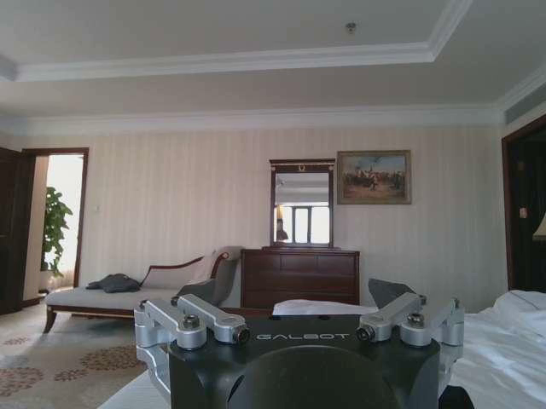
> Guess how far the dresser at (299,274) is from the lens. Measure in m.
3.228m
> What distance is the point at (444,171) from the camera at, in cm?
359.6cm
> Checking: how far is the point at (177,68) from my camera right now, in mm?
3007mm
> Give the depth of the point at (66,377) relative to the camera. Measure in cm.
225.2cm
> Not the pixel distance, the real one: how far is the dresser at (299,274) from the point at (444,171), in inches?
75.9in
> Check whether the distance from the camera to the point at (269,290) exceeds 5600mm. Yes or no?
no
